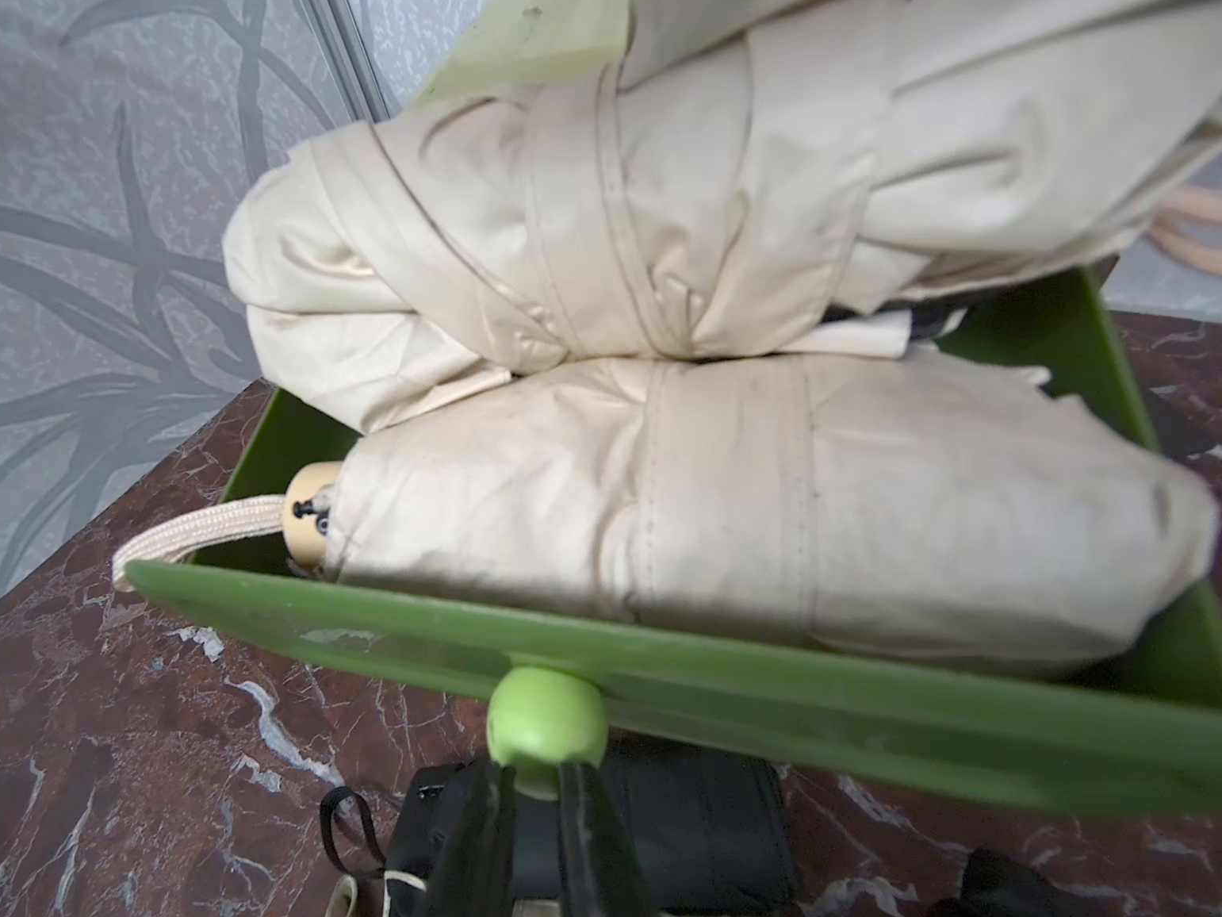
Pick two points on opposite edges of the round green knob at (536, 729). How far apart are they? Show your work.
Real span ≈ 2.1 cm
Edges: (487, 715), (605, 750)
Span in the image = √((605 - 487)² + (750 - 715)²) = 123 px
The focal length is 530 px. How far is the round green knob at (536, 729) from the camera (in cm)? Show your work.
Depth = focal length · real span / span in the image = 530 · 2.1 / 123 = 9.0 cm
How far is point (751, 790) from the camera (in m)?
0.193
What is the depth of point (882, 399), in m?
0.096
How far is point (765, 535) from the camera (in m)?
0.093
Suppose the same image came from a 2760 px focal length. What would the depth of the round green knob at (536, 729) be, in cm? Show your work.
Depth = focal length · real span / span in the image = 2760 · 2.1 / 123 = 47.1 cm
